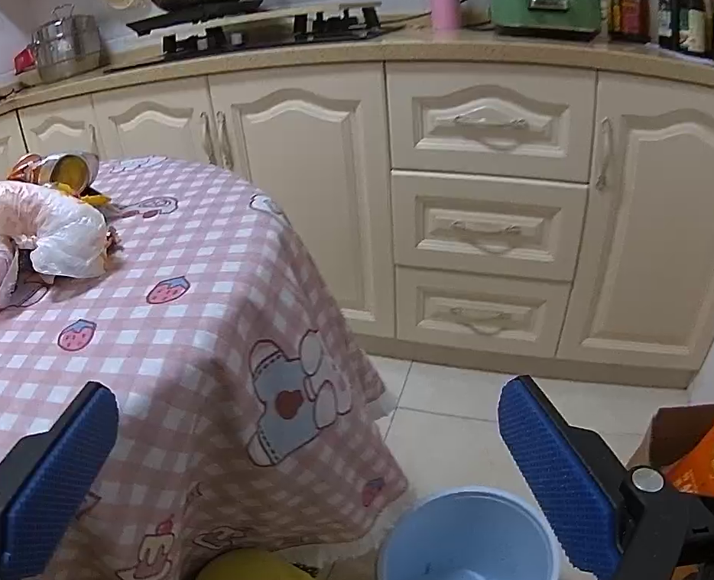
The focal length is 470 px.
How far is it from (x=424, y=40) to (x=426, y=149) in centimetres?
21.8

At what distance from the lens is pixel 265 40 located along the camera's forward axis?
1.01 m

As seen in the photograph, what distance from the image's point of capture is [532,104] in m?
0.78

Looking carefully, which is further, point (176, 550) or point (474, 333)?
point (474, 333)

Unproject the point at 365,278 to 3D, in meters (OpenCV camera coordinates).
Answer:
(0.021, -0.027, 1.112)

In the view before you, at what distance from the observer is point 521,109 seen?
0.79 m

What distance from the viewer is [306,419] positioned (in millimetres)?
315

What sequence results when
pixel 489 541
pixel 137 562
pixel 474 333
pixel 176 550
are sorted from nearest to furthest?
pixel 137 562 < pixel 176 550 < pixel 489 541 < pixel 474 333

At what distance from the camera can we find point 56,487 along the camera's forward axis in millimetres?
72

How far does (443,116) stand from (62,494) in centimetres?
88.2

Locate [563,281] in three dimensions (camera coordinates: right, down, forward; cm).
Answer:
(44.8, -1.1, 95.5)

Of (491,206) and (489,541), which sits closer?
(489,541)

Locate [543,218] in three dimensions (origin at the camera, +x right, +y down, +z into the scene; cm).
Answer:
(37.8, -13.6, 89.2)

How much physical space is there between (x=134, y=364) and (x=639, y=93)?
2.878 ft

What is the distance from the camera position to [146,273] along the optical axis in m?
0.31

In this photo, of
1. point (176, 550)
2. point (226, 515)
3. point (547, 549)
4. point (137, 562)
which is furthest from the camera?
point (547, 549)

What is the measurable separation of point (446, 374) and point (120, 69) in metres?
1.17

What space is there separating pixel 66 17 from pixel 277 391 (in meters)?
1.76

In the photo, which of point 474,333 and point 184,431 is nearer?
point 184,431

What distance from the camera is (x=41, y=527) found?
6.4 cm

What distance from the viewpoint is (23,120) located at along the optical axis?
117.1cm

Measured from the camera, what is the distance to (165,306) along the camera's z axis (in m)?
0.27

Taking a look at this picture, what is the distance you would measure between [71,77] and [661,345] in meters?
2.06
